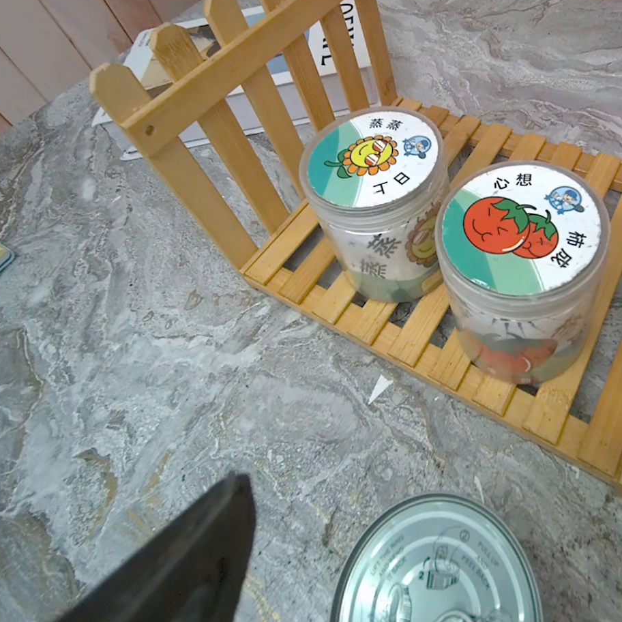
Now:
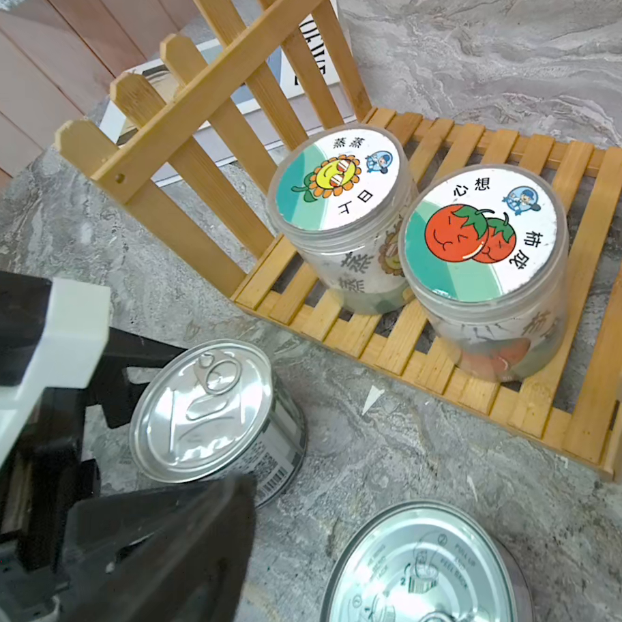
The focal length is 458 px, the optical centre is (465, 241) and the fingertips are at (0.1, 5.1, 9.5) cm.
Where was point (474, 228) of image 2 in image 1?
[515, 221]
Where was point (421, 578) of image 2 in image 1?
[440, 573]
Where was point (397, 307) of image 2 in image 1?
[413, 297]
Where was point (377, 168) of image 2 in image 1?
[415, 152]
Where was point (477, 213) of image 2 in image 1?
[518, 207]
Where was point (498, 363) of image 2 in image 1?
[521, 363]
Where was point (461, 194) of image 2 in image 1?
[502, 187]
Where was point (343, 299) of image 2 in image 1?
[359, 283]
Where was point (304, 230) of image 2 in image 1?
[336, 205]
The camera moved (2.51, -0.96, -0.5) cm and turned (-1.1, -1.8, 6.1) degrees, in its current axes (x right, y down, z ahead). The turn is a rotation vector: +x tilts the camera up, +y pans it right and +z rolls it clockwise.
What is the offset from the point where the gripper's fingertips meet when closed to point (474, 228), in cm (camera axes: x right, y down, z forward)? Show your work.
Same point in image 1: (515, 221)
Lens distortion: small
Corrected for the turn = (515, 221) rotated by (1.1, 1.8, -6.1) degrees = (527, 206)
Disparity in x = 527 - 474 = 53 px
Pixels from centre = 527 - 465 = 62 px
Depth = (focal length · move right - pixels from centre · move ahead) / disparity = (458 · 2.51 - 62 · (-0.5)) / 53 = (1149.58 - (-31)) / 53 = 1180.58 / 53 = 22.3 cm
Right of the camera = (x - centre x) · depth / focal length = (474 - 465) · 22.3 / 458 = 0.4 cm
Down from the camera = (y - centre y) · depth / focal length = (228 - 241) · 22.3 / 458 = -0.6 cm
From the fingertips = (right, down, depth) - fingertips = (0.4, -0.6, 22.3) - (0.1, 5.1, 9.5) = (0.3, -5.7, 12.8) cm
Would closing now pinch that exact spot? no
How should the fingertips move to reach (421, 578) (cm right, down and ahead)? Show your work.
Same point in image 1: (440, 573)
Lens distortion: small
Corrected for the turn = (440, 573) rotated by (1.1, 1.8, -6.1) degrees = (489, 560)
Disparity in x = 489 - 421 = 68 px
Pixels from centre = 489 - 465 = 24 px
Depth = (focal length · move right - pixels from centre · move ahead) / disparity = (458 · 2.51 - 24 · (-0.5)) / 68 = (1149.58 - (-12)) / 68 = 1161.58 / 68 = 17.1 cm
Right of the camera ≈ -1.6 cm
Down from the camera ≈ 11.7 cm
From the fingertips = (right, down, depth) - fingertips = (-1.6, 11.7, 17.1) - (0.1, 5.1, 9.5) = (-1.7, 6.6, 7.6) cm
Would closing now pinch that exact spot? no
